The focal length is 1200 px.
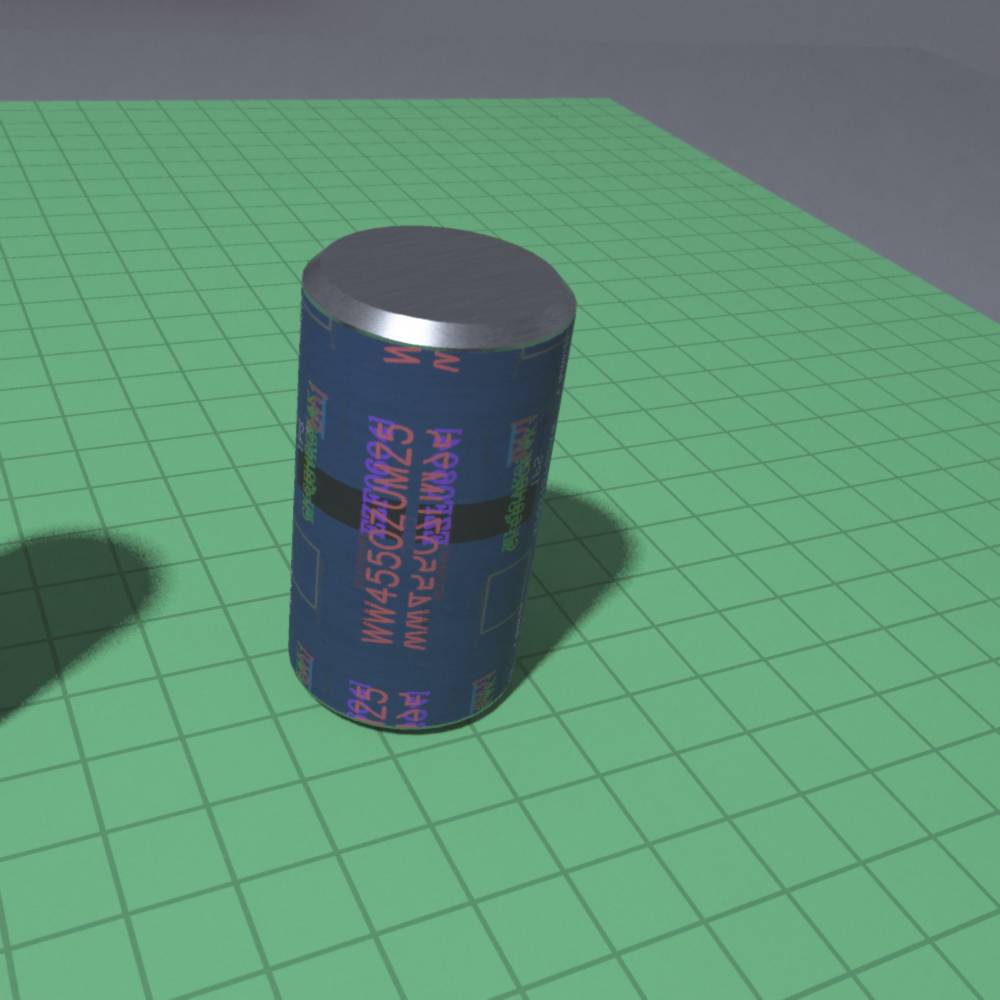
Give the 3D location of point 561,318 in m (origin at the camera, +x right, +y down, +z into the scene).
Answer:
(0.014, -0.042, 0.277)

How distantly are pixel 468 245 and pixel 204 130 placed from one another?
0.498 meters

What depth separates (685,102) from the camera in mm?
4183

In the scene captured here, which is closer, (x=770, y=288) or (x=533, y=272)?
(x=533, y=272)

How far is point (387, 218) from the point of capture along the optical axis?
0.650 meters

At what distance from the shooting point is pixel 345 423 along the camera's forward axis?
27.6 centimetres

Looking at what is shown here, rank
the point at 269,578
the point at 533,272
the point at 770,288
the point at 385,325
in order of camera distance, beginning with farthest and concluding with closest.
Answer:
the point at 770,288 → the point at 269,578 → the point at 533,272 → the point at 385,325

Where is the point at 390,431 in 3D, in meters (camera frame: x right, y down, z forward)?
(-0.025, -0.016, 0.272)

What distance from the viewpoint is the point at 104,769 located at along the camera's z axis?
302 millimetres

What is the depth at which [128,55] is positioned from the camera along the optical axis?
3795mm

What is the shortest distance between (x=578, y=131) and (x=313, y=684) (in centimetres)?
60.9

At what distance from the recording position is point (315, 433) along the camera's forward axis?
0.286 m

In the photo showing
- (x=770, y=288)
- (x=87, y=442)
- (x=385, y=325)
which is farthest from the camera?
(x=770, y=288)

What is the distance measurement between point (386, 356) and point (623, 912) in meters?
0.143

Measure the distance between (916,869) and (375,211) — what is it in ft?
1.529

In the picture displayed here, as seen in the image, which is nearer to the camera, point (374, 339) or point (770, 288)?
point (374, 339)

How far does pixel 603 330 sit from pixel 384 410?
30.9 cm

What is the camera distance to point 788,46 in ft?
17.194

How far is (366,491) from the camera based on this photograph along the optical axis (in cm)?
28.2

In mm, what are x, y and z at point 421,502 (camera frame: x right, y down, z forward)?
(-18, 1, 281)

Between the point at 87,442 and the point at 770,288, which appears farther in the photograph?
the point at 770,288

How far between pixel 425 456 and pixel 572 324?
0.155ft

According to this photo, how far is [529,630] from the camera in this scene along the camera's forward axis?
37.0cm
